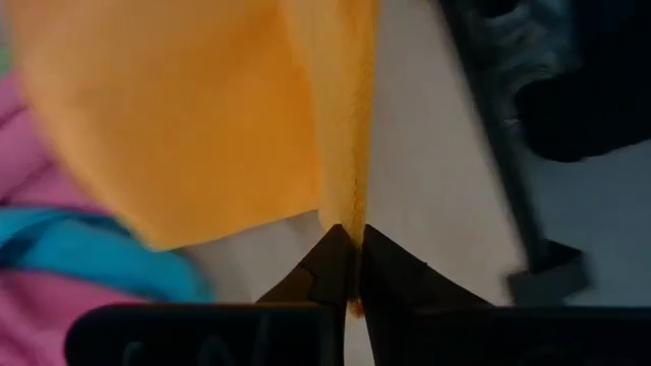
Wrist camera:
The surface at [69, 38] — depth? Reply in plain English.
The range from the camera to the surface at [69, 38] is 7.2 in.
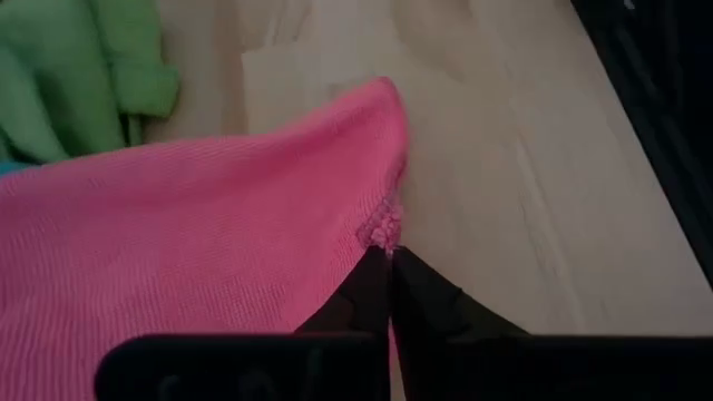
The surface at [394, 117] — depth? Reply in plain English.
The range from the camera to the surface at [394, 117] is 6.8 in.
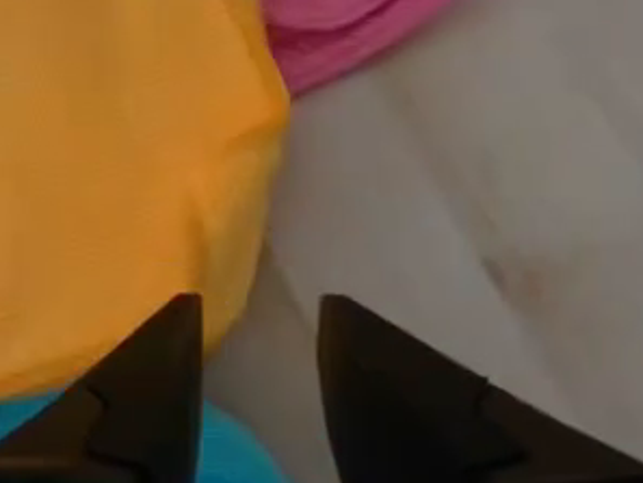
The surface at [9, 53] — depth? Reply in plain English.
The range from the camera to the surface at [9, 53] is 6.2 in.
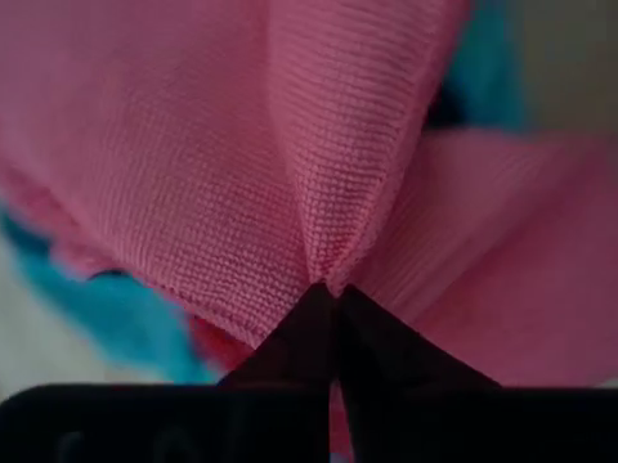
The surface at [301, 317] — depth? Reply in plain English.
The range from the camera to the surface at [301, 317] is 3.3 in.
